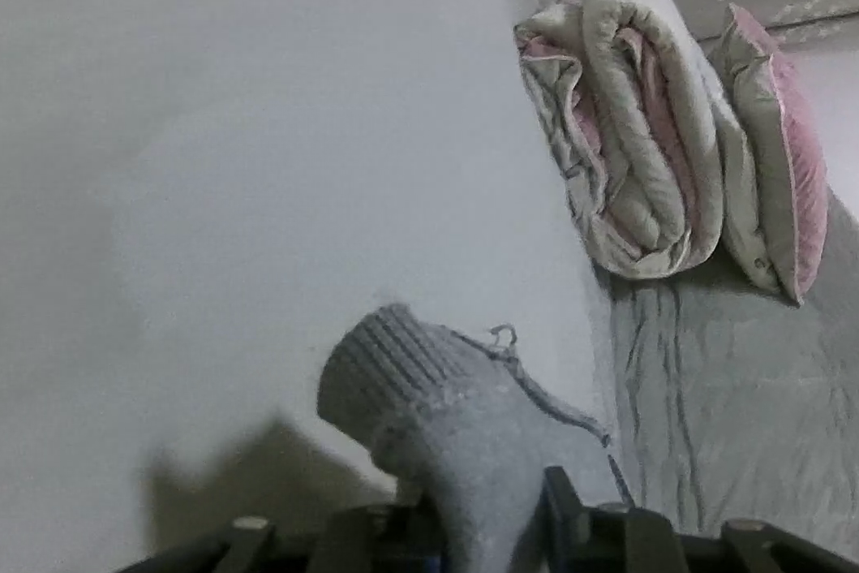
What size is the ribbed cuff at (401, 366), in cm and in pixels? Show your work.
True size ≈ 3.2 cm
Endpoints: (354, 438), (430, 324)
Size in pixels = √((430 - 354)² + (438 - 324)²) = 137 px
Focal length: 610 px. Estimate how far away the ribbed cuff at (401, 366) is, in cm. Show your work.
Distance = focal length × true size / size in pixels = 610 × 3.2 / 137 = 14.2 cm
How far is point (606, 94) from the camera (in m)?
0.84
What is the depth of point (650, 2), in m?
0.80
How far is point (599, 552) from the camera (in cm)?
10.5
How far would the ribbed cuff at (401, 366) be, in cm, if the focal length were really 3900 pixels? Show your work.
Distance = focal length × true size / size in pixels = 3900 × 3.2 / 137 = 91.1 cm
